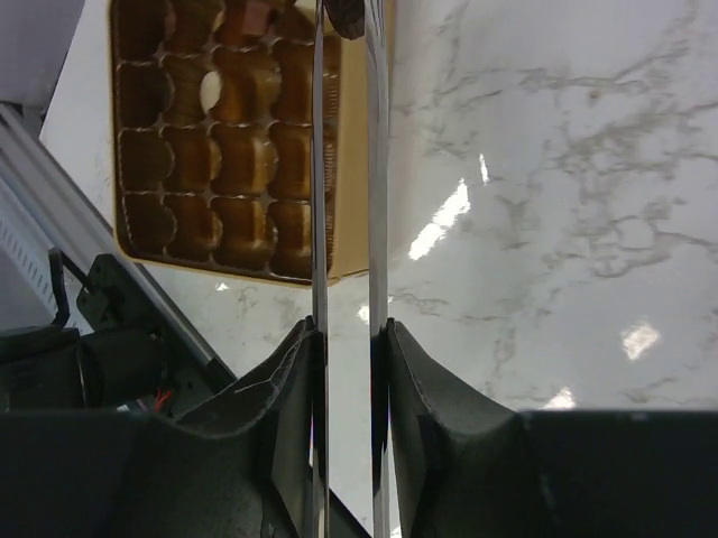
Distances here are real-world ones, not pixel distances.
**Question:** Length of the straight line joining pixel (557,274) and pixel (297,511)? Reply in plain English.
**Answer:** Estimated: 18.9 cm.

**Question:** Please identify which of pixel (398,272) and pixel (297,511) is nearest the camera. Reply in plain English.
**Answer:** Pixel (297,511), by the look of it.

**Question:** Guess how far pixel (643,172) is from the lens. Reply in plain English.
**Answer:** Looks like 21.1 cm.

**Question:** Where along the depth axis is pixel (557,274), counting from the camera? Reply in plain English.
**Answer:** Estimated at 23.3 cm.

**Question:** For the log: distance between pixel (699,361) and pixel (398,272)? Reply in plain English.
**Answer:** 15.9 cm

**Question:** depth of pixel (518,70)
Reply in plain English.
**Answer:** Estimated at 23.0 cm.

